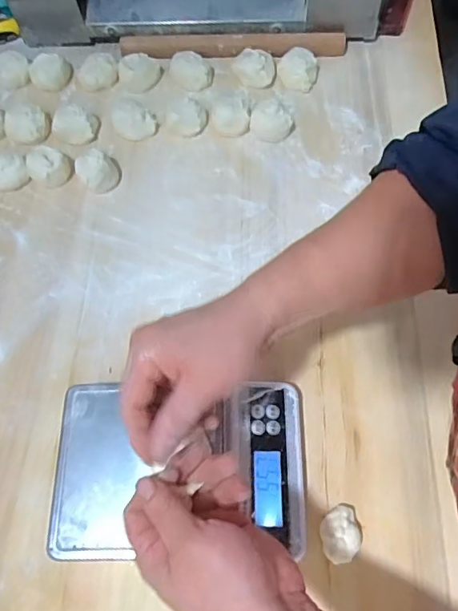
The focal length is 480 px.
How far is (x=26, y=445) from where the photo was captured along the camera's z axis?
1.547ft

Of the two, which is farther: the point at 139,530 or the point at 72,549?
the point at 72,549

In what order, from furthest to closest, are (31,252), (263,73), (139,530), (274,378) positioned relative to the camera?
(263,73), (31,252), (274,378), (139,530)

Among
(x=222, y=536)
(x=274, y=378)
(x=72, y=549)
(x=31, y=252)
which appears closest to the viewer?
(x=222, y=536)

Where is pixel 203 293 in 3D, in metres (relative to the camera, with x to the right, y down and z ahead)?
(-0.028, -0.013, 0.532)

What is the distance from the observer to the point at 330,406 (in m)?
0.467

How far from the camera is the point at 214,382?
0.976 ft

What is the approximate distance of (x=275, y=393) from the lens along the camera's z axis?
45.4 cm

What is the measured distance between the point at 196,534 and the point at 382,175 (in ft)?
0.853

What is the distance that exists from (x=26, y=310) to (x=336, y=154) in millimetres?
410

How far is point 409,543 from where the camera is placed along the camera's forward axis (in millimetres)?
418

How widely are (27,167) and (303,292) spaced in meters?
0.430

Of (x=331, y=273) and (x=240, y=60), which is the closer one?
(x=331, y=273)

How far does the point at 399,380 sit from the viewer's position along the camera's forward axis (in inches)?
18.62

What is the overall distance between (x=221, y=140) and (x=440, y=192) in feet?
1.214

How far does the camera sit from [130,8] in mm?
671

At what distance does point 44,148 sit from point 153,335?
1.220 ft

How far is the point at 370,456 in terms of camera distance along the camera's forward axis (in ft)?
1.464

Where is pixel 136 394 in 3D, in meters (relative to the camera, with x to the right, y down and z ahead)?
(-0.058, 0.056, 0.304)

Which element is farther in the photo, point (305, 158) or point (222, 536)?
point (305, 158)

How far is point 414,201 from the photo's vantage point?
30.4 cm

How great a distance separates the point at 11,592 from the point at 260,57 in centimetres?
65.3

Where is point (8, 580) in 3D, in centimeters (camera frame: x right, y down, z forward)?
(-19.5, 24.4, 42.7)
